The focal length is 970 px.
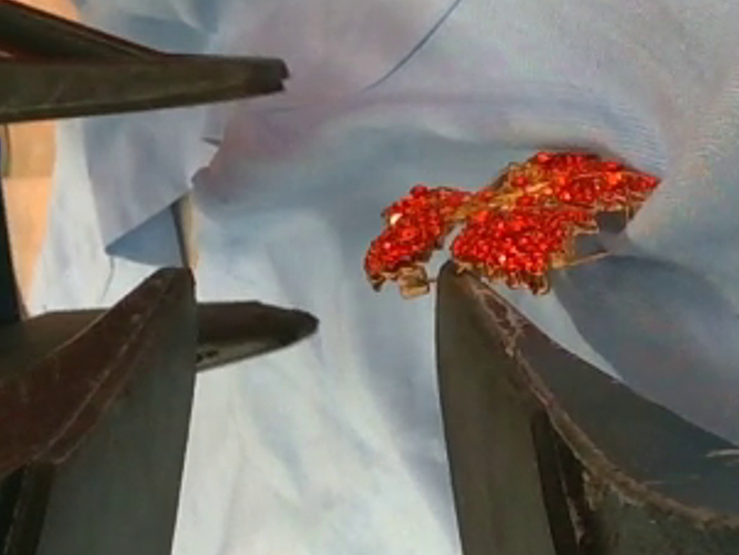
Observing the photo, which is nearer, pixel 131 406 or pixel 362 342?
pixel 131 406

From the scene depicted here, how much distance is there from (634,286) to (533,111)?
0.035 m

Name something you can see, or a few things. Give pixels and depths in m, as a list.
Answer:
- brooch [514, 219]: 0.145 m

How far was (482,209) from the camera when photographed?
0.149 meters

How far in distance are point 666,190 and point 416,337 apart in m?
0.084

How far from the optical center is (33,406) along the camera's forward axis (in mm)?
90

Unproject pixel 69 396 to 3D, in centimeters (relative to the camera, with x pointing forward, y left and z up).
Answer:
(9.2, 2.9, -1.1)

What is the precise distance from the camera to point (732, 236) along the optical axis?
0.134 metres

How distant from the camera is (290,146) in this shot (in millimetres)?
232

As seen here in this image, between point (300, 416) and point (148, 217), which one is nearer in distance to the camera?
point (300, 416)

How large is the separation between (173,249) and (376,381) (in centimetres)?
11.4

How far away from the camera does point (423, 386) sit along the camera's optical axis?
21.3cm

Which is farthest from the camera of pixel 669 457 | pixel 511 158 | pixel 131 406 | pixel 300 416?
pixel 300 416

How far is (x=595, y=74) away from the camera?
0.151 m

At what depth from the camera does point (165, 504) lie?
126 mm

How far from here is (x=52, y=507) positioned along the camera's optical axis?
0.074 meters

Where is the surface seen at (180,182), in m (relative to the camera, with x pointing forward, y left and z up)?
(0.287, 0.057, 0.029)

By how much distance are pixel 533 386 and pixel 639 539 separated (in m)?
0.038
